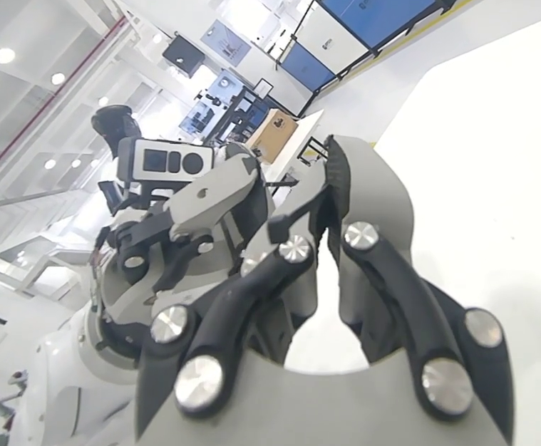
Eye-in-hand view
Please verify whether the lens is less than 4 meters from point column 284, row 152.
=> Yes
Looking at this photo, is point column 62, row 251 or point column 294, row 70 farther from where the picture was taken?
=> Point column 62, row 251
Depth reading at point column 337, row 13, in metres?
=> 3.34 meters
Does point column 518, row 417 appear deeper in the image than point column 335, row 80?
=> No
Estimate how far point column 518, row 417 lies from point column 335, row 80 in the physical scene. In metres, please.
=> 5.24 meters
